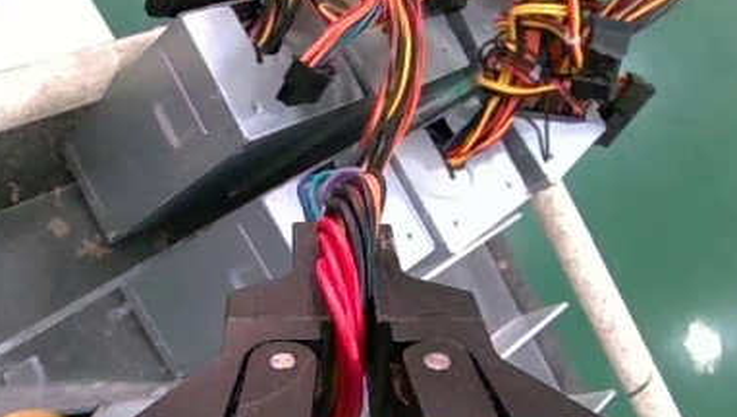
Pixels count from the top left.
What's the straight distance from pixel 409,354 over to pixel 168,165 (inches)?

10.3 inches

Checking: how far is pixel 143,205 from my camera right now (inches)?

15.2 inches

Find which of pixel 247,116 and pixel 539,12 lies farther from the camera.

Pixel 539,12

